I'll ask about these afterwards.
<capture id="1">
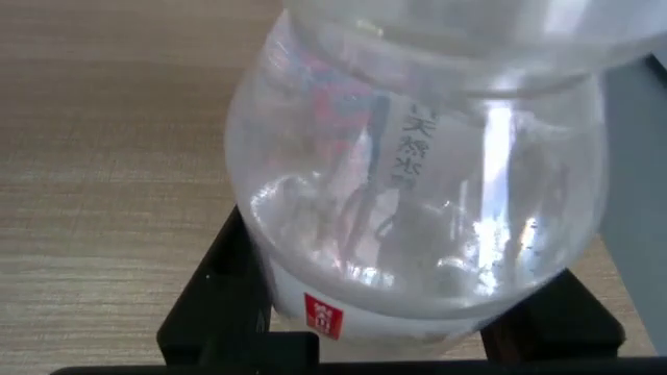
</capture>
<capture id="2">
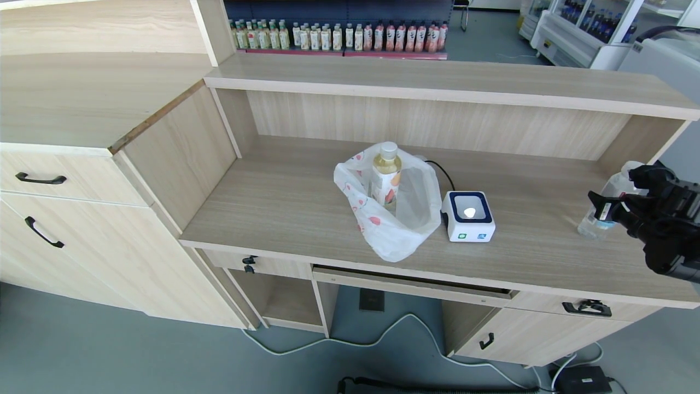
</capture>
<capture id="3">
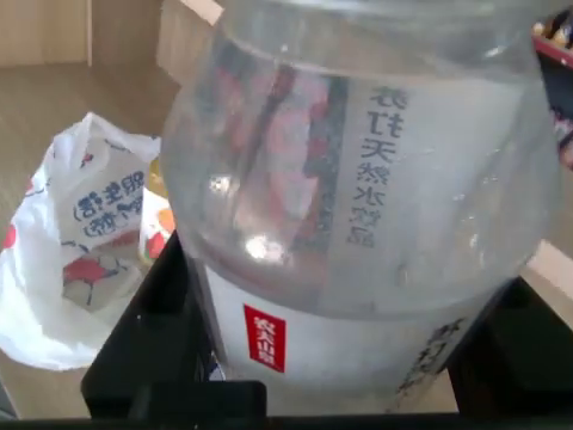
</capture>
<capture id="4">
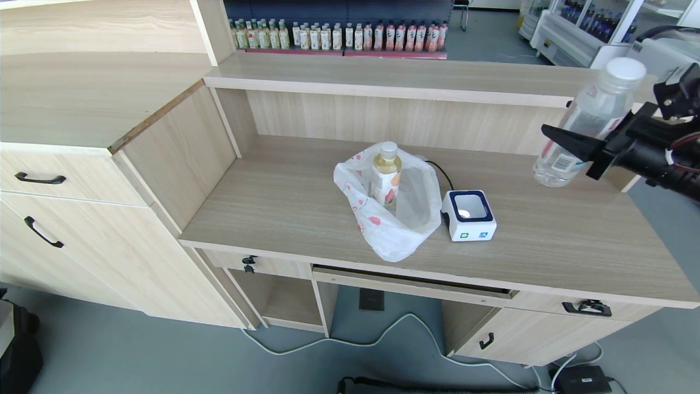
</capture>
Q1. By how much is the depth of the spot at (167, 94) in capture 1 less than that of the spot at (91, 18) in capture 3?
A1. 42.7cm

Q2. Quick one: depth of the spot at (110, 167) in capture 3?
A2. 47.4cm

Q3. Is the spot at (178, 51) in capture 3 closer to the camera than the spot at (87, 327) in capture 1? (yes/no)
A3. no

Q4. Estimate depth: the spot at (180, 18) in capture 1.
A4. 32.8cm

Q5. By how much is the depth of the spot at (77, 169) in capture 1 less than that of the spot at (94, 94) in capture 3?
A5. 46.9cm

